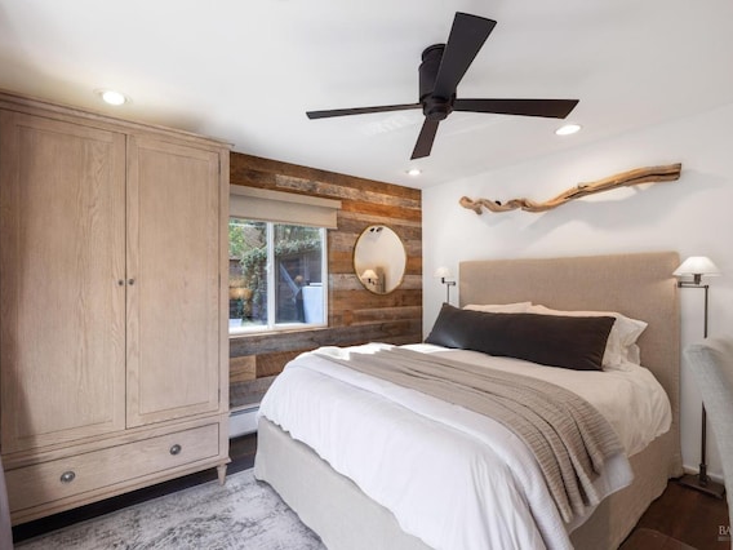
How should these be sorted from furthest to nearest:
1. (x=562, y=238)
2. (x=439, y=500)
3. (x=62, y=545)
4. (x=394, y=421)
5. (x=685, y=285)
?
1. (x=562, y=238)
2. (x=685, y=285)
3. (x=62, y=545)
4. (x=394, y=421)
5. (x=439, y=500)

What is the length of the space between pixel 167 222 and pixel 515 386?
6.98ft

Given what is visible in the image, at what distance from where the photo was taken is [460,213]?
3.92 metres

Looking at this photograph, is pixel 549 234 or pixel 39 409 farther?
pixel 549 234

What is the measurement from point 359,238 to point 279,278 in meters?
0.95

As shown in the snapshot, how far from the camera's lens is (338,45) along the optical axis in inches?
66.8

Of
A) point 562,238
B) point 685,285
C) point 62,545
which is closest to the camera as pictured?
point 62,545

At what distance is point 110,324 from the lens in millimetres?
1964

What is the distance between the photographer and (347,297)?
371cm

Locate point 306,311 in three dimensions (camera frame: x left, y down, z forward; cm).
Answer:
(59, 36, 354)

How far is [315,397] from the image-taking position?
1911 millimetres

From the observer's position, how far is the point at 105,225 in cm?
196

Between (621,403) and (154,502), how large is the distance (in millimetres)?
2649

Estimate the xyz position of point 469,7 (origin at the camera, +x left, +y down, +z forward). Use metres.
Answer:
(-0.41, -1.08, 1.49)

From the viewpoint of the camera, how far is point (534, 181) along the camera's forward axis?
333 cm

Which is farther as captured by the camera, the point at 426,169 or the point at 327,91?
the point at 426,169

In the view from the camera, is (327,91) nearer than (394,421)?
No

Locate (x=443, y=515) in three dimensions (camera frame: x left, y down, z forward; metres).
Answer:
(-0.25, 0.79, 1.21)

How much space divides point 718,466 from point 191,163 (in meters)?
3.79

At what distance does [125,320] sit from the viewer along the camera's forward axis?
2.01 meters

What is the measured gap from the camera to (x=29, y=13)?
1.42 metres

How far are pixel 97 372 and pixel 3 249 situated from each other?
75 centimetres

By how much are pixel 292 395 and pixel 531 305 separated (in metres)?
2.08
